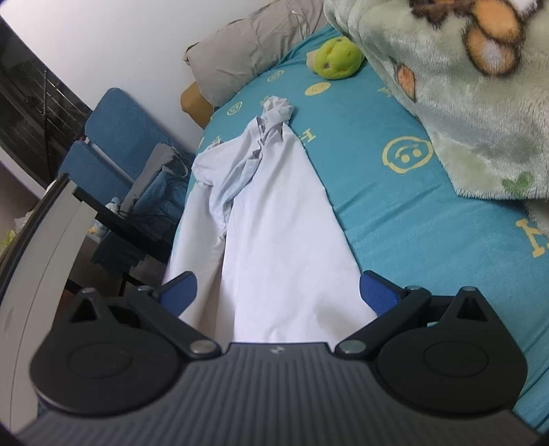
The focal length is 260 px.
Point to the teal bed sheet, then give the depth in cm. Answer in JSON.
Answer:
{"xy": [395, 213], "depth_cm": 25.7}

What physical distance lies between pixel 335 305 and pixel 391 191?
0.144 m

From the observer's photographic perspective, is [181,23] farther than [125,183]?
No

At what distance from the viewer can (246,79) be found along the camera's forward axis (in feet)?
3.233

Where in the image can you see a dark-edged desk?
(41, 240)

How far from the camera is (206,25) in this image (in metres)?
0.966

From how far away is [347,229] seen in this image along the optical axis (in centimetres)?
28.2

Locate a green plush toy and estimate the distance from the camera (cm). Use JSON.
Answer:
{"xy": [338, 58], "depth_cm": 52.5}

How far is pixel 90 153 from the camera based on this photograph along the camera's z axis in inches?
48.10

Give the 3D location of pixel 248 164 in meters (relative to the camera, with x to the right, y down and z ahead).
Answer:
(-0.056, -0.086, 0.452)

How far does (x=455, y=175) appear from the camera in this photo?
0.720ft

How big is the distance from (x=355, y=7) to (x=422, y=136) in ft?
0.637

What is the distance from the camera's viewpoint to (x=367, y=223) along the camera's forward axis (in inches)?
10.62

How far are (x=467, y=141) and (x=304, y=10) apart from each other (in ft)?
3.290

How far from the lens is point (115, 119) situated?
1140 millimetres

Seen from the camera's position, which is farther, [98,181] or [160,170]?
[98,181]

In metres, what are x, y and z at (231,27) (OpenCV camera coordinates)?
(-0.216, -0.823, 0.906)

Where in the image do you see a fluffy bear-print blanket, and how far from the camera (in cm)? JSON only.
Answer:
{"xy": [463, 86], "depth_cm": 15.1}

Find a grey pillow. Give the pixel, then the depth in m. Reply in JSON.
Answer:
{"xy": [254, 45], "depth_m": 0.898}

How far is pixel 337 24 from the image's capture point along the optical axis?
1.096 feet

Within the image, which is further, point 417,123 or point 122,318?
point 417,123

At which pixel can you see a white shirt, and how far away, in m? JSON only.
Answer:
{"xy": [281, 223], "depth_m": 0.336}

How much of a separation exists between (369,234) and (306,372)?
9.13 inches
